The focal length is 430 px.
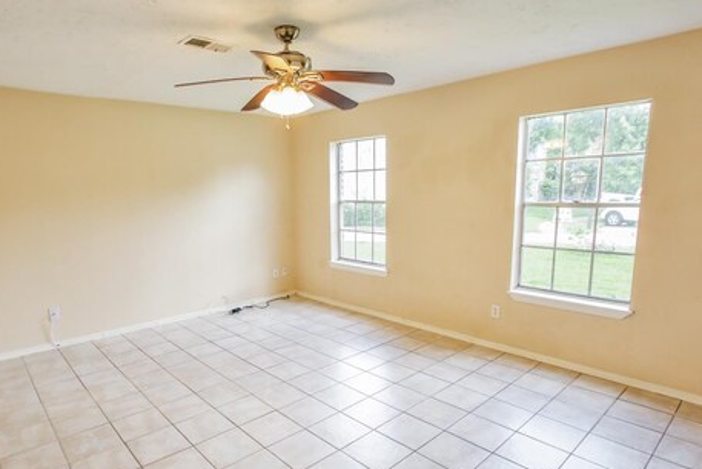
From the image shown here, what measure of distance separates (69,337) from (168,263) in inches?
48.3

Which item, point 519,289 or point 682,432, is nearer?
point 682,432

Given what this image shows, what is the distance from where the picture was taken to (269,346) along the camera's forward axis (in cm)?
406

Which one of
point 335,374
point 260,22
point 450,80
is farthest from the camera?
point 450,80

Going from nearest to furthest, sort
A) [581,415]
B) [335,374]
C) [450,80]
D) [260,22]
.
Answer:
[260,22]
[581,415]
[335,374]
[450,80]

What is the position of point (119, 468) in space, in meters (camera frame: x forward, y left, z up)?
(2.20, 1.29, -1.30)

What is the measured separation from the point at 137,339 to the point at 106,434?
1.81 m

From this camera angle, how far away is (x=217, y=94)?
13.8 feet

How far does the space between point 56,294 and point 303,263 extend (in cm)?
300

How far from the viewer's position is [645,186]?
326 cm

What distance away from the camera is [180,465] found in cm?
226

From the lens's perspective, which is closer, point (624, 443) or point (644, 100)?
point (624, 443)

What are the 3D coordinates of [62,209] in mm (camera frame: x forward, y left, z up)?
(3889, 2765, 231)

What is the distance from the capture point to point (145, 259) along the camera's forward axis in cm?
449

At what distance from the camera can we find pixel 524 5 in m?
2.51

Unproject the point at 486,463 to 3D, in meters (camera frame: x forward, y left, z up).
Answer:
(2.39, -0.74, -1.27)

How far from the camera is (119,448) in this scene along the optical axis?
7.81 feet

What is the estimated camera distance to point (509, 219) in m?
3.93

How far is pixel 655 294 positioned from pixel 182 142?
4521mm

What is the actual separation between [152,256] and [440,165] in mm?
3166

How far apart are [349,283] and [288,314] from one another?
2.81ft

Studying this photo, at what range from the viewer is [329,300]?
5653 millimetres

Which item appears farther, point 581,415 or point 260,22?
point 581,415
